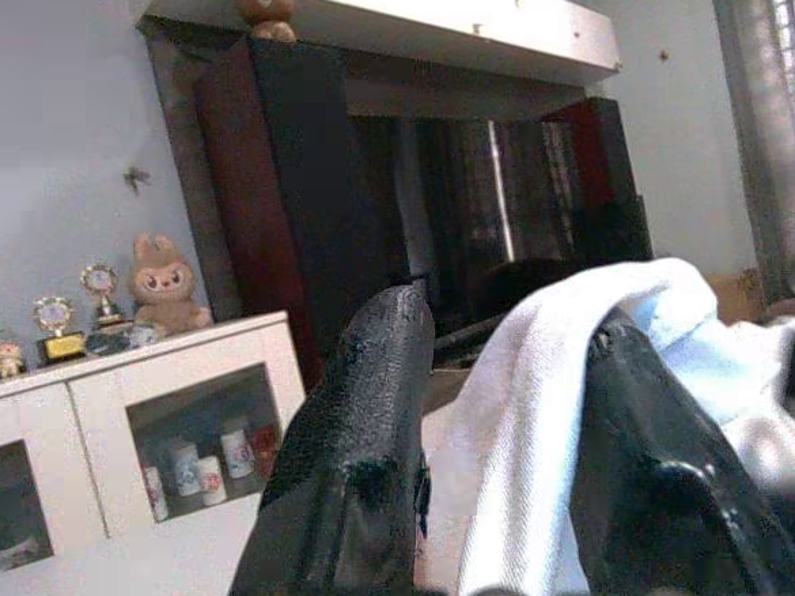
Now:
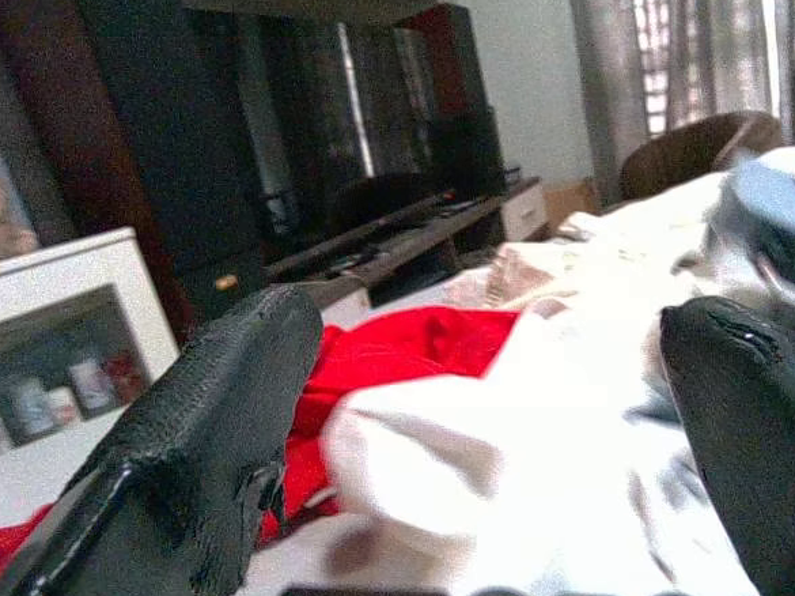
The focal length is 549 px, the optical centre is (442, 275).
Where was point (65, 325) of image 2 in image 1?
[224, 398]
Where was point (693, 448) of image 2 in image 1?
on the gripper
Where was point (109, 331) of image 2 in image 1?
[258, 405]
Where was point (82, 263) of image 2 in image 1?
[242, 341]
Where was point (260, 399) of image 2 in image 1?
on the gripper
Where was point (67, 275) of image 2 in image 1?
[229, 351]
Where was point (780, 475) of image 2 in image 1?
on the gripper
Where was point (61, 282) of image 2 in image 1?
[224, 357]
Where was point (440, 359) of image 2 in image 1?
hidden
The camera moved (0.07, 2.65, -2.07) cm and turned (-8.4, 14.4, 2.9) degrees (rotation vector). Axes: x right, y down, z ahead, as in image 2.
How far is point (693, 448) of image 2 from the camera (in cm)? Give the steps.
In image 1: it moves with the camera, so can't triangulate
Depth by eye: about 9.1 cm
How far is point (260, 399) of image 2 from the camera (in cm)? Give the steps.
In image 1: it moves with the camera, so can't triangulate
Depth by eye: about 7.5 cm
